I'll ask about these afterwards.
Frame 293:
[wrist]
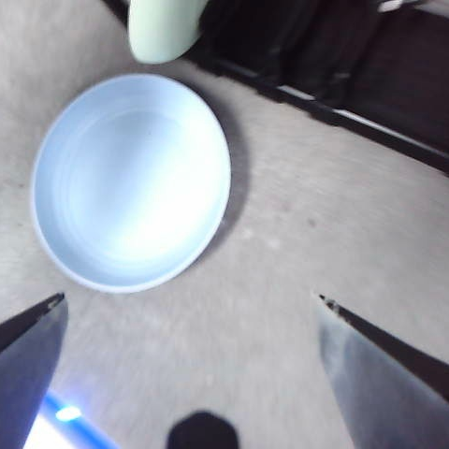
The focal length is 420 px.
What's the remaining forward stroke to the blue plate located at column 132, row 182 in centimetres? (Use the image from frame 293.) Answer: The blue plate located at column 132, row 182 lies ahead of the gripper tips, along the gripper axis, by 27.9 centimeters.
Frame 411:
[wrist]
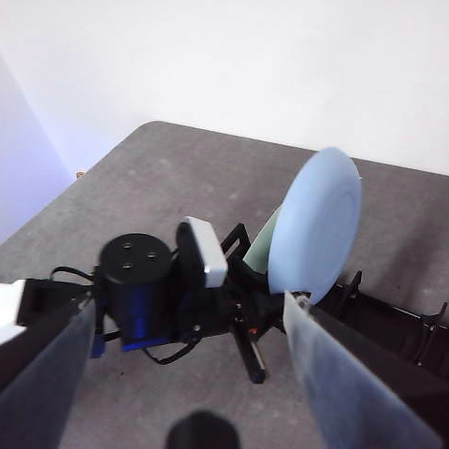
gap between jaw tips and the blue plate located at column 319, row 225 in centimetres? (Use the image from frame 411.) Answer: The straight-line distance between the gripper tips and the blue plate located at column 319, row 225 is 29.9 centimeters.
